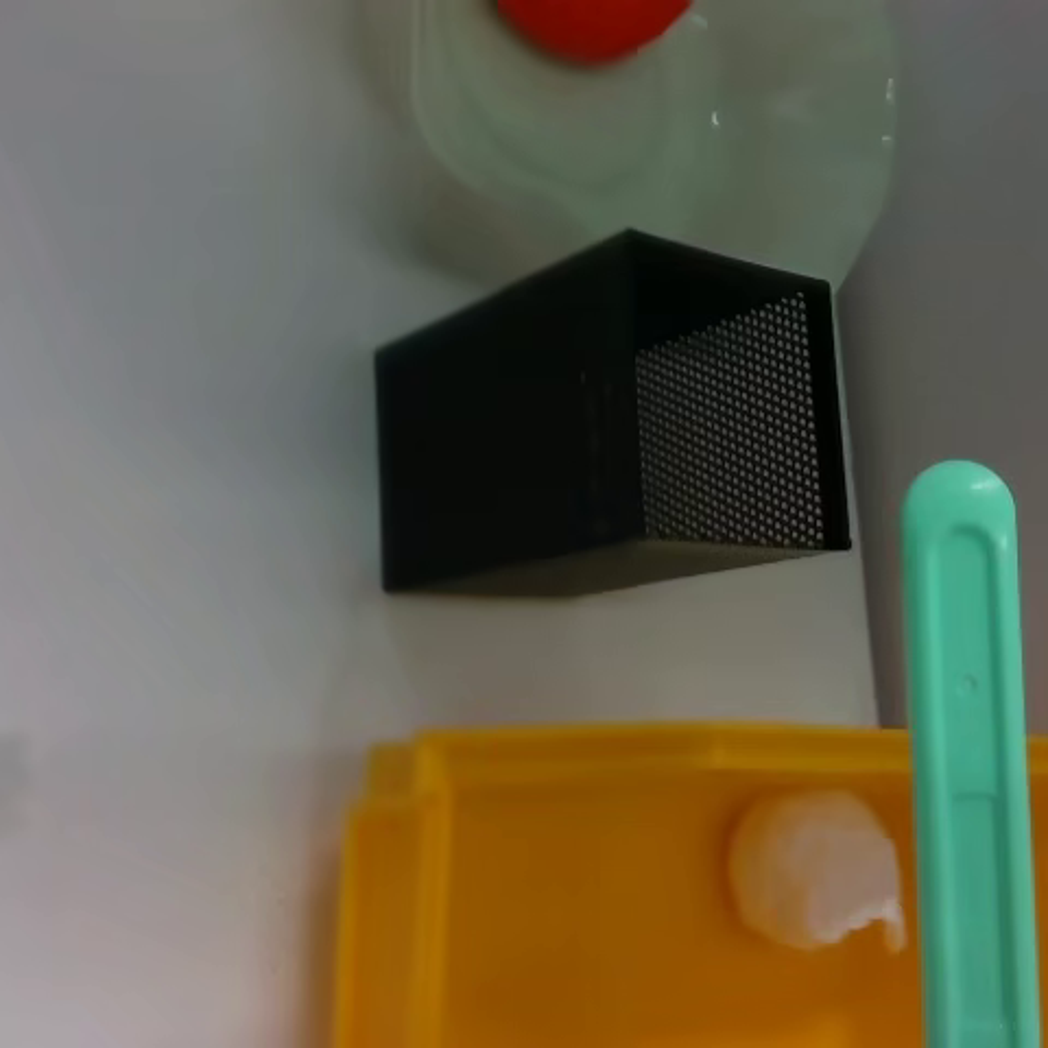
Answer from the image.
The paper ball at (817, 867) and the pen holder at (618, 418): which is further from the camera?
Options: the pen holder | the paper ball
the paper ball
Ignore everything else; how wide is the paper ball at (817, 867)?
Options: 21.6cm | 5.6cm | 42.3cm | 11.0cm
5.6cm
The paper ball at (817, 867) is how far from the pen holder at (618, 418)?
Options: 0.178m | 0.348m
0.178m
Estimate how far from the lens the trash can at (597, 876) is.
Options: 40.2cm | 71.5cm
40.2cm
